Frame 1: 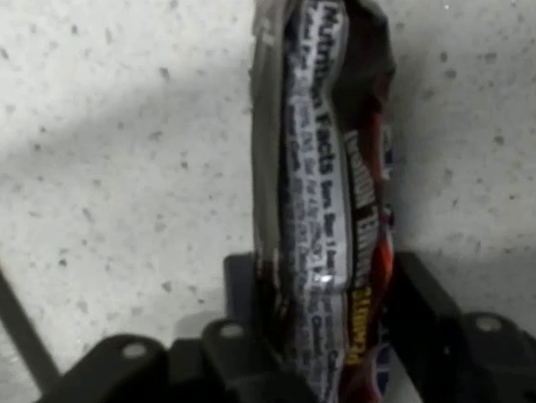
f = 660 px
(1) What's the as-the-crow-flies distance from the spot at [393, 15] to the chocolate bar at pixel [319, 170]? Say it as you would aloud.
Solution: Four centimetres
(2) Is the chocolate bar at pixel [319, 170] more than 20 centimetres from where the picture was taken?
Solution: Nope
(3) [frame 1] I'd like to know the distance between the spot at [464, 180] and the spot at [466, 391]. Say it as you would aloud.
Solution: Seven centimetres
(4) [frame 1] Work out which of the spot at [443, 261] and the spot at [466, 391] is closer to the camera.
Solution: The spot at [466, 391]
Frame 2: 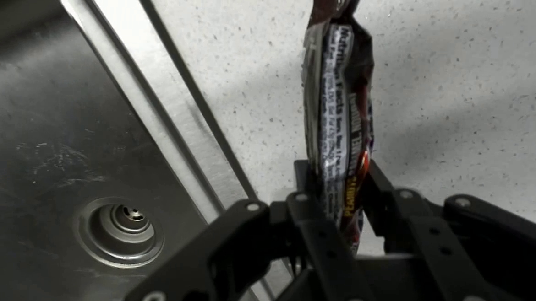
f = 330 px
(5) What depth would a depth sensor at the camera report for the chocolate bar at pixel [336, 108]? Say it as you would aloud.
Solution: Thirteen centimetres
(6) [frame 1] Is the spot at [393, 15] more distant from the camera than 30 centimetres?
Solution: Nope
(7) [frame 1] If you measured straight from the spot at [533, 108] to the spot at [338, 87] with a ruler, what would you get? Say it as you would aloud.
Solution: Six centimetres
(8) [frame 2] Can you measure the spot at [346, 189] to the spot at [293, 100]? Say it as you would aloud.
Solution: Eleven centimetres
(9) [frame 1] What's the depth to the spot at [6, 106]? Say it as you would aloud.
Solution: Fifteen centimetres
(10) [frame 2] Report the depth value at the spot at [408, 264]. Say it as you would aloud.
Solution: Nine centimetres
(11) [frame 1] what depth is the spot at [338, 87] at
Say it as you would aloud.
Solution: Thirteen centimetres
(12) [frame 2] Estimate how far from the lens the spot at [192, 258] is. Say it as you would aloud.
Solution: Ten centimetres
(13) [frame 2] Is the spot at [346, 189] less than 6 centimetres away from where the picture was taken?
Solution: Nope
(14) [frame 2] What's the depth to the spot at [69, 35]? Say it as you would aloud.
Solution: Thirty-four centimetres
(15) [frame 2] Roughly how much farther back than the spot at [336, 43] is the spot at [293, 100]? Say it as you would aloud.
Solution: Twelve centimetres
